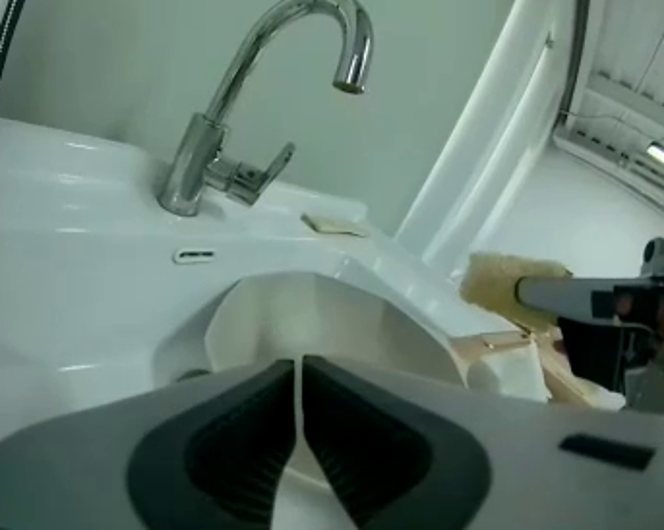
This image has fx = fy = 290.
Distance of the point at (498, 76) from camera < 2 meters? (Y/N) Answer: Y
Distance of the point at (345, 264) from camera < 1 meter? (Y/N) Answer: Y
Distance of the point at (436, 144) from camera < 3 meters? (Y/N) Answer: Y
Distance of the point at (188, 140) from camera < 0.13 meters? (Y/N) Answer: N
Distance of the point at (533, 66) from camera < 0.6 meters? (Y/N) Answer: N
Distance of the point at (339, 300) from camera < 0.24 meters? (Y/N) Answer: N
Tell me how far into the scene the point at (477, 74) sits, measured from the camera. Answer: about 1.199 meters
